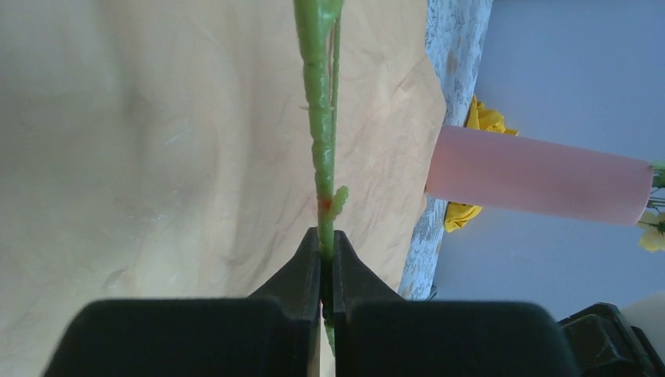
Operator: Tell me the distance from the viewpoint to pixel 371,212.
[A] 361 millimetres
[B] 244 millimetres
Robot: [A]
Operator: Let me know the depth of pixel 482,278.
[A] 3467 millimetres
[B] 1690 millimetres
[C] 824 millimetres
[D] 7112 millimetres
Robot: [C]
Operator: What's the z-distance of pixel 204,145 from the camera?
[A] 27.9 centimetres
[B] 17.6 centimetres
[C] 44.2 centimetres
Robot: [B]
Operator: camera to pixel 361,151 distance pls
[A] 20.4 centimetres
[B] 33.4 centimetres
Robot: [B]
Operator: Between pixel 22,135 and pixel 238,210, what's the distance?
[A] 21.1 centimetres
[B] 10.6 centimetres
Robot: [B]
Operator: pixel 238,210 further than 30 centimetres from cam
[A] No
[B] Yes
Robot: [A]
